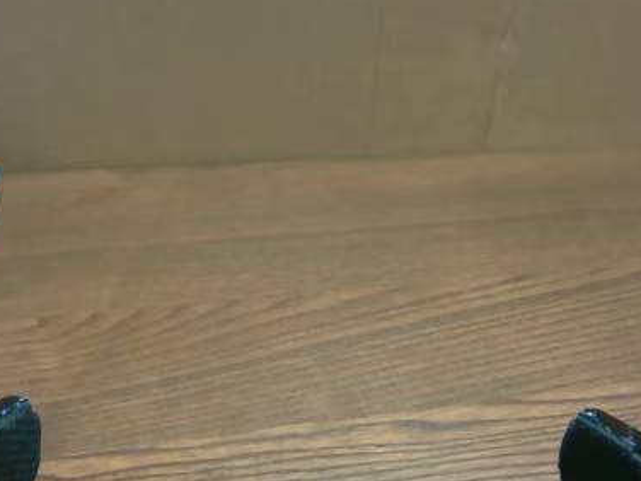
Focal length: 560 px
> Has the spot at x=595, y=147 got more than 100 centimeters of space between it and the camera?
No.
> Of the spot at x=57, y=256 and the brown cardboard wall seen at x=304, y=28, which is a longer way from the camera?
It's the brown cardboard wall seen at x=304, y=28.
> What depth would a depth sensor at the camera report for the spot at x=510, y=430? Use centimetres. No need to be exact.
It's roughly 31 centimeters from the lens.
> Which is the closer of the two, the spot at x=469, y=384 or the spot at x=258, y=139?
That would be the spot at x=469, y=384.
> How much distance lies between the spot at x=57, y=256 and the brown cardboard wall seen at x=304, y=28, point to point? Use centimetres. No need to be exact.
Straight line: 32 centimeters.
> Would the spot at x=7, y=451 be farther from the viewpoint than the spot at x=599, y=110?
No.
